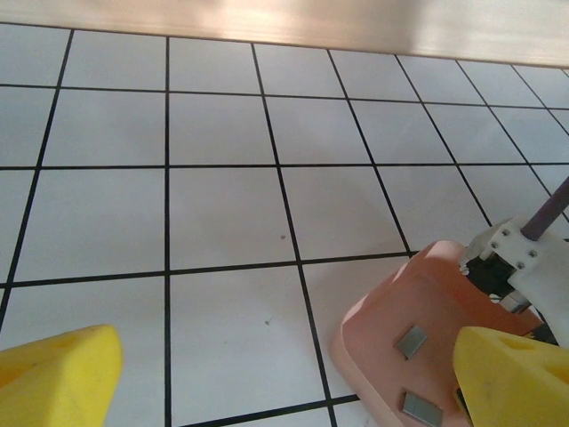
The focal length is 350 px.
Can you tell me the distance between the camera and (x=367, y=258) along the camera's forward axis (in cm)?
29.4

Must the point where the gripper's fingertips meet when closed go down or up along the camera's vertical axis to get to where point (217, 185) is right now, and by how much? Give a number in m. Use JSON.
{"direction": "up", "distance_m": 0.060}

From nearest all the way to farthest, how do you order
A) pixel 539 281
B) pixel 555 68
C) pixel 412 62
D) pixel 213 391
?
1. pixel 539 281
2. pixel 213 391
3. pixel 412 62
4. pixel 555 68

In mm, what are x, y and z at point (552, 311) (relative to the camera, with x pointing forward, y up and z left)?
(174, -48, -135)

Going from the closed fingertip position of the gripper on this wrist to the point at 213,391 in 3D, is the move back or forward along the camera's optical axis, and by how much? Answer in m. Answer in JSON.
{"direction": "forward", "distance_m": 0.125}

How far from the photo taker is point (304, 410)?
0.222 metres

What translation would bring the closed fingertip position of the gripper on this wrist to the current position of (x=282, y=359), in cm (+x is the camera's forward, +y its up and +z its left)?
(14.3, -6.3, 0.2)

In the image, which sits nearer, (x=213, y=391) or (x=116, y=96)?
(x=213, y=391)

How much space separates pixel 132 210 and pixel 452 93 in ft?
1.363

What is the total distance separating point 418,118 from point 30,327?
416 mm

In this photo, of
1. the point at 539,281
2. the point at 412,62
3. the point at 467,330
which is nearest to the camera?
the point at 467,330

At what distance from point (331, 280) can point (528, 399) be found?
20.9 centimetres

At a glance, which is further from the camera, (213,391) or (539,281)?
(213,391)

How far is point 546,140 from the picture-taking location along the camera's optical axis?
0.439 meters

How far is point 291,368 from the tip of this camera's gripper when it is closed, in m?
0.156

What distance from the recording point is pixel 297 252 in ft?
0.933

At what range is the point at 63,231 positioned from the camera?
0.843 ft

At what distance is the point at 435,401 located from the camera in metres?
0.237

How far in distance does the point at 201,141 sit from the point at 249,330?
0.180 m

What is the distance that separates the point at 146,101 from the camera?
345mm

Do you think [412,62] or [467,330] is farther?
[412,62]

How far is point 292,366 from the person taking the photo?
0.771 ft

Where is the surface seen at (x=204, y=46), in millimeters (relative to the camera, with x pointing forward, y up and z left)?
(412, 199, 92)

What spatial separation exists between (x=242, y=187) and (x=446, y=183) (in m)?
0.211

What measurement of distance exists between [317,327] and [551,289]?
142 mm

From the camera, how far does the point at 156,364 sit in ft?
0.723

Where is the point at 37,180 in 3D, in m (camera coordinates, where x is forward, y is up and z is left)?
(0.276, 0.028, 0.194)
